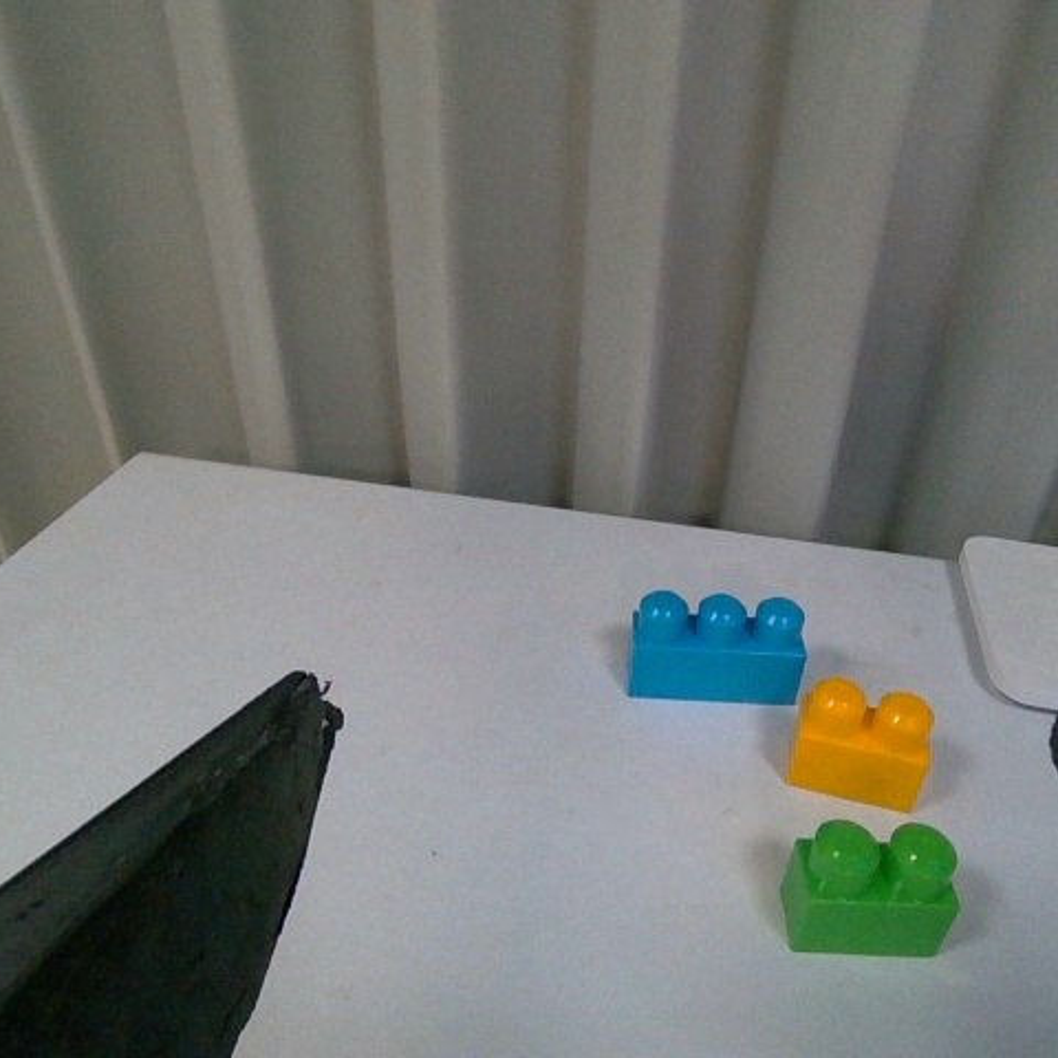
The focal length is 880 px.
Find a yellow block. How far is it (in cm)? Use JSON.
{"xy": [867, 754], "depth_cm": 43.3}
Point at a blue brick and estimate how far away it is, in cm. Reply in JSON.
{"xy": [715, 655], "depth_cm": 48.9}
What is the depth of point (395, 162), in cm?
60.5
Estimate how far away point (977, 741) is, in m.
0.491
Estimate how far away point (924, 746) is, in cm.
42.9
